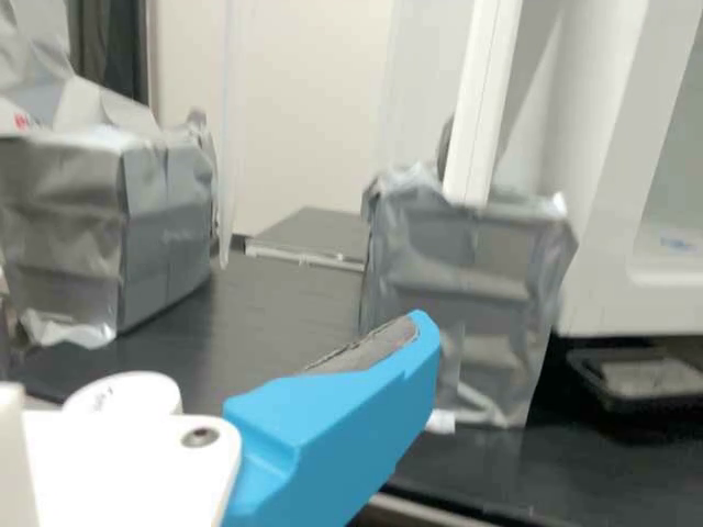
Relative to the camera, is the surface at (x=201, y=197) nearer than the surface at (x=17, y=224)?
Answer: no
The surface at (x=519, y=145) and the surface at (x=283, y=188): distance? (Unit: cm)
Answer: Looks like 86.6 cm.
Give me the range from the camera to the surface at (x=208, y=172). (Unit: cm)
Answer: Close to 35.8 cm.
What's the range from the camera to the surface at (x=235, y=120)? (Unit: cm)
Answer: I'd say 24.9 cm.
From where this photo was taken, how far away is the surface at (x=519, y=145)? (Unit: cm)
Answer: The depth is 29.8 cm.
Estimate the camera's range to the surface at (x=283, y=188). (Unit: cm)
Answer: Approximately 111.5 cm.
